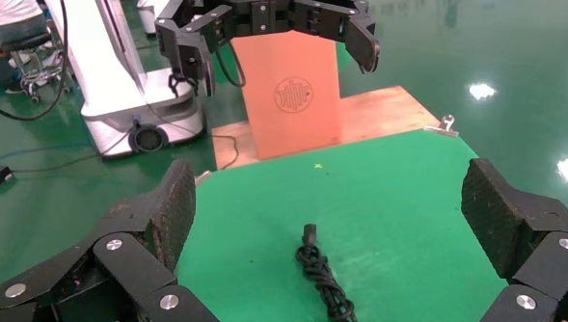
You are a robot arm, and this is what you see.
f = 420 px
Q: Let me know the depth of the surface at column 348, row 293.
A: 61.1 cm
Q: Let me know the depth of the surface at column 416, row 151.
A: 89.0 cm
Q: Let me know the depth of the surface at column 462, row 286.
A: 60.0 cm
